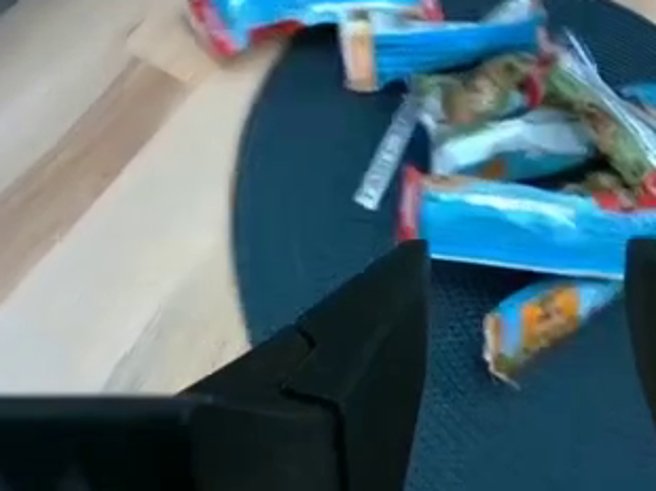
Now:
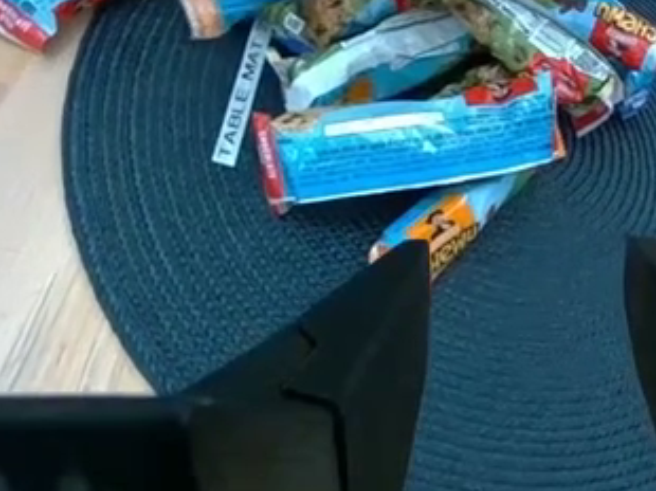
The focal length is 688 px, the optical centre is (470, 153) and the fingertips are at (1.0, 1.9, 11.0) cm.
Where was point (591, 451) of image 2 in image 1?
out of view
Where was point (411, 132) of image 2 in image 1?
[540, 218]
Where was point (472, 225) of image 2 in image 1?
[575, 318]
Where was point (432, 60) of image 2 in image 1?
[563, 157]
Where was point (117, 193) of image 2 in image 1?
[273, 206]
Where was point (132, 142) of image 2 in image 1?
[294, 165]
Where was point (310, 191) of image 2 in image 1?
[441, 249]
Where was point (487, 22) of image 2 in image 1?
[613, 134]
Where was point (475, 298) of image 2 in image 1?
[564, 386]
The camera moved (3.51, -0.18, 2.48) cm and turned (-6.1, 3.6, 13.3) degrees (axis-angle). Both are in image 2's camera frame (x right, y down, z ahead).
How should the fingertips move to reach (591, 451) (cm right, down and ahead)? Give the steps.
Match in image 1: out of view, so can't triangulate
Estimated depth ~ 26.2 cm
Right of the camera = (x - centre x) * depth / focal length = (591 - 470) * 26.2 / 688 = 4.6 cm
Down from the camera = (y - centre y) * depth / focal length = (451 - 153) * 26.2 / 688 = 11.3 cm
From the fingertips = (right, down, depth) - fingertips = (4.6, 11.3, 26.2) - (1.0, 1.9, 11.0) = (3.6, 9.4, 15.2) cm
Between the fingers? no
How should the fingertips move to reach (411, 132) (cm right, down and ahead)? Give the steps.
Match in image 1: (540, 218)
Lens distortion: small
With the camera's turn undone = (540, 218) rotated by (6.1, -3.6, -13.3) degrees = (501, 132)
Disparity in x = 501 - 411 = 90 px
Pixels from centre = 501 - 470 = 31 px
Depth = (focal length * move right - pixels from centre * move ahead) / disparity = (688 * 3.51 - 31 * 2.48) / 90 = (2414.88 - 76.88) / 90 = 2338 / 90 = 26.0 cm
Right of the camera = (x - centre x) * depth / focal length = (411 - 470) * 26.0 / 688 = -2.2 cm
Down from the camera = (y - centre y) * depth / focal length = (132 - 153) * 26.0 / 688 = -0.8 cm
From the fingertips = (right, down, depth) - fingertips = (-2.2, -0.8, 26.0) - (1.0, 1.9, 11.0) = (-3.2, -2.7, 15.0) cm
Between the fingers? no
